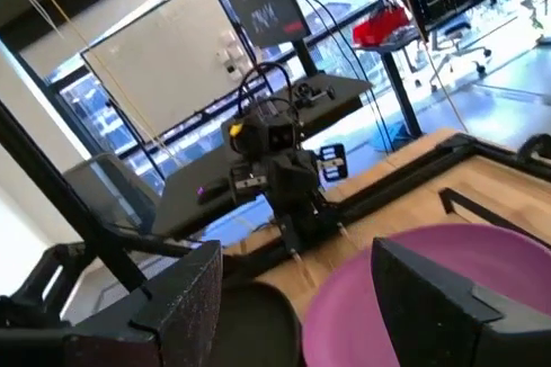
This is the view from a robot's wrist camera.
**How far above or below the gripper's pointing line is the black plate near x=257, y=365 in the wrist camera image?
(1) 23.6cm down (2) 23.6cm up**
1

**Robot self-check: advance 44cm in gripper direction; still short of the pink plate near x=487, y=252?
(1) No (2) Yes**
1

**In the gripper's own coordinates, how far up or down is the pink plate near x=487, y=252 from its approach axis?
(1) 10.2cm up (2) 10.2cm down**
2

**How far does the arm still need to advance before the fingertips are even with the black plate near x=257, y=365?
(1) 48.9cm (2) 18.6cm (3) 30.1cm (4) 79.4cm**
2

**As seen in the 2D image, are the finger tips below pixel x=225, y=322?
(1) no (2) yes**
1

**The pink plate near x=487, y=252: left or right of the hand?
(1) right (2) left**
1

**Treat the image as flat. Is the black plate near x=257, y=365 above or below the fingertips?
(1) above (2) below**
2

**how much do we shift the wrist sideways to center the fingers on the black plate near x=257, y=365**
1.7cm to the left

